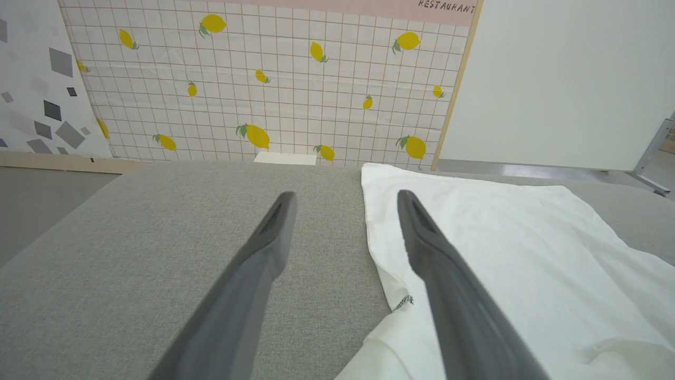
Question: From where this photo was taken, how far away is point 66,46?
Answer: 0.770 m.

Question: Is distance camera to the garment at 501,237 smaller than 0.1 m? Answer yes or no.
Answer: No.

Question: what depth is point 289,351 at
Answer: 0.196 m.

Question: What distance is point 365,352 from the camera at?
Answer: 0.182 m.

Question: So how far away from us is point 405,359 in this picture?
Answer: 0.172 m.

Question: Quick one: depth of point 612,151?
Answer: 1.177 m.

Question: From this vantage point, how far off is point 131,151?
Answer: 0.984 m.

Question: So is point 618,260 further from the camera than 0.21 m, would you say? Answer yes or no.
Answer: Yes.

